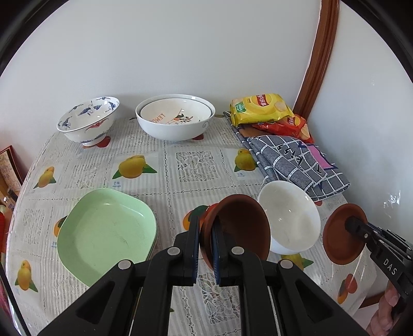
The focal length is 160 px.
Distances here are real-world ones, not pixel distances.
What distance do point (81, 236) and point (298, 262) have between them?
1.167 feet

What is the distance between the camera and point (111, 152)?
0.321 meters

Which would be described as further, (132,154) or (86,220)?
(132,154)

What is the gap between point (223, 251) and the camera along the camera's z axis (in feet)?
0.256

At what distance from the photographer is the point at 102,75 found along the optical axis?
0.314 metres

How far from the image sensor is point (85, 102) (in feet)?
1.074

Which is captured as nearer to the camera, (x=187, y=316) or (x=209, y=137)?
(x=187, y=316)

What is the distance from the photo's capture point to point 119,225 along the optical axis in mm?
205

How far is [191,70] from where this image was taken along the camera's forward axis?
0.391m

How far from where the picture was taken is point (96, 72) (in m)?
0.299

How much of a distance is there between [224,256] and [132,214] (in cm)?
18.6

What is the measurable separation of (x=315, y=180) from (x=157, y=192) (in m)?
0.352

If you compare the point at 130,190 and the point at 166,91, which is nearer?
the point at 130,190

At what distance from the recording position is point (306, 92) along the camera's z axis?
0.482 metres

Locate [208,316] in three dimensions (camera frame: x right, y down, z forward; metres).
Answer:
(0.006, 0.179, 0.152)

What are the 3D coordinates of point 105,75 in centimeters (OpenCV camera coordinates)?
(-28.7, -30.1, 31.8)

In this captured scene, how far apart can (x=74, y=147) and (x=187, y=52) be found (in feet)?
1.352
